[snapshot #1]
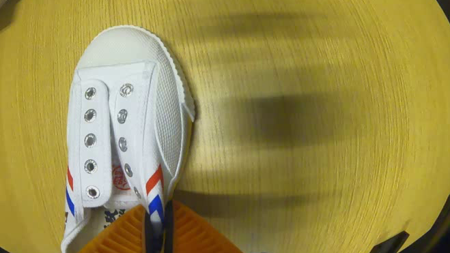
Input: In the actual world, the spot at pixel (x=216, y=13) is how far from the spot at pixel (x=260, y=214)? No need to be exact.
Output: In the real scene, the spot at pixel (x=216, y=13) and the spot at pixel (x=260, y=214) are separated by 20 centimetres, point to point.
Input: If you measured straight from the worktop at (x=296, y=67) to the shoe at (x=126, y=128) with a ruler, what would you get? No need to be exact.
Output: The distance from the worktop at (x=296, y=67) to the shoe at (x=126, y=128) is 14 centimetres.
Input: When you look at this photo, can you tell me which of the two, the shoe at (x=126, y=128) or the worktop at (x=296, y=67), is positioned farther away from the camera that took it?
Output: Of the shoe at (x=126, y=128) and the worktop at (x=296, y=67), the one farther from the camera is the worktop.
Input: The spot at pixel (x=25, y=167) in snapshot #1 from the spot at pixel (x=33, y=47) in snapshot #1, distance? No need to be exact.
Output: The Euclidean distance from the spot at pixel (x=25, y=167) in snapshot #1 to the spot at pixel (x=33, y=47) in snapshot #1 measures 18 centimetres.
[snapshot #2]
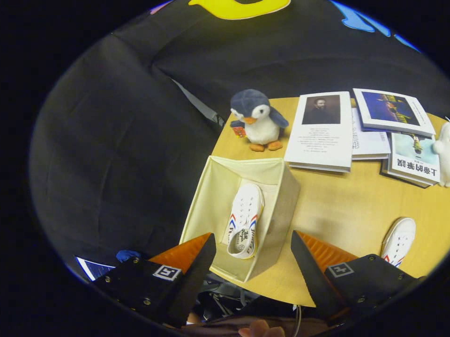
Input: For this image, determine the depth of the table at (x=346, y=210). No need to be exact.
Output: Along the camera's viewing axis, the table at (x=346, y=210) is 27 centimetres out.
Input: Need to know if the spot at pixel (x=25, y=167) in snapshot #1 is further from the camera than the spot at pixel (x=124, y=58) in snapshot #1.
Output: yes
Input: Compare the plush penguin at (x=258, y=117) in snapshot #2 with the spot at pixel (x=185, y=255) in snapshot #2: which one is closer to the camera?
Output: Of the plush penguin at (x=258, y=117) in snapshot #2 and the spot at pixel (x=185, y=255) in snapshot #2, the camera is closer to the spot at pixel (x=185, y=255) in snapshot #2.
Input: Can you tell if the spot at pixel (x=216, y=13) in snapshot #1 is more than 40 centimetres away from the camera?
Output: no
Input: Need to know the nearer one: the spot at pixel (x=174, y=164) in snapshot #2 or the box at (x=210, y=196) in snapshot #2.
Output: Of the box at (x=210, y=196) in snapshot #2 and the spot at pixel (x=174, y=164) in snapshot #2, the one nearer the lens is the box at (x=210, y=196) in snapshot #2.
